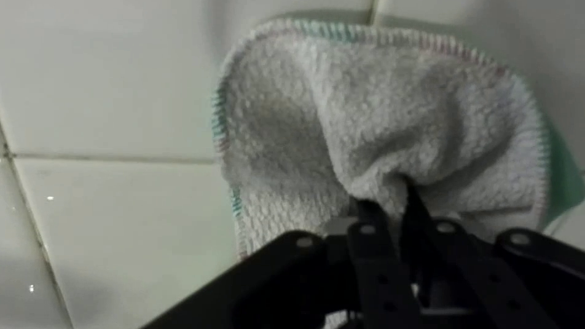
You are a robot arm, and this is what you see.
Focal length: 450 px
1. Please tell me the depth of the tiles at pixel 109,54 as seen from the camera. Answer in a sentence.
The tiles at pixel 109,54 sit about 12.8 centimeters away.
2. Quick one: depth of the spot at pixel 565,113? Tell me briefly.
Depth: 15.7 centimeters.
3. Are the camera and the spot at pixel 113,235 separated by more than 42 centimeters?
nope
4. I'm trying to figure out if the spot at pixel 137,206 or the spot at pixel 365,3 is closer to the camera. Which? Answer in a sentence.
That's the spot at pixel 365,3.
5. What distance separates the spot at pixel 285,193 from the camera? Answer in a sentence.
I'd say 16.6 centimeters.
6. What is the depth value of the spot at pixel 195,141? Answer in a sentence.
It's 15.1 centimeters away.
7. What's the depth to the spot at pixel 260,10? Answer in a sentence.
I'd say 12.4 centimeters.
